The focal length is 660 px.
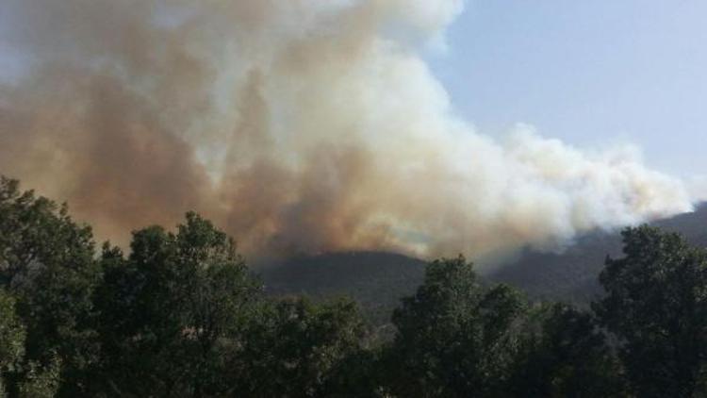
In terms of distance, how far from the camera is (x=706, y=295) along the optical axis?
173 feet

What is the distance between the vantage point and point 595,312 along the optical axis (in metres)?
58.4

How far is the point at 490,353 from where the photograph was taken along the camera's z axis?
2243 inches

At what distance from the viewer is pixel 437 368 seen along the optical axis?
55406 millimetres

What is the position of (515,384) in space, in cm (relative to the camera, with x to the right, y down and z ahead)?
(1381, 1582, 5616)

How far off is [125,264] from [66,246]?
4.91 m

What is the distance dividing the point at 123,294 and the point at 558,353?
3762cm

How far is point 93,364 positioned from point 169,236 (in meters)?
11.4

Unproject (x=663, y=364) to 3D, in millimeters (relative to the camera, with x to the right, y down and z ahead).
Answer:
(25473, 13609, 54094)

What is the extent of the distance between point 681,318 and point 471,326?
16883mm

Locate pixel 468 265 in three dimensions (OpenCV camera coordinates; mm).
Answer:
(10336, 5997, 59344)

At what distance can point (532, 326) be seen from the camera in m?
69.2

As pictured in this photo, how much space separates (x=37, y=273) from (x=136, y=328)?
341 inches

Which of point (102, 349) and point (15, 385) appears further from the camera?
point (102, 349)

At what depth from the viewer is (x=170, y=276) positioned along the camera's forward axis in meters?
52.9

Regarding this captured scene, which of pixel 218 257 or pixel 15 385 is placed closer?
pixel 15 385

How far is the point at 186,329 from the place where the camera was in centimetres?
5400

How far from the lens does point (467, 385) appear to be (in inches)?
2203

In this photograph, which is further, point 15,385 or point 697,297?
point 697,297

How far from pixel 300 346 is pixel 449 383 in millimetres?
13035

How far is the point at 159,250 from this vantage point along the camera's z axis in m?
53.4
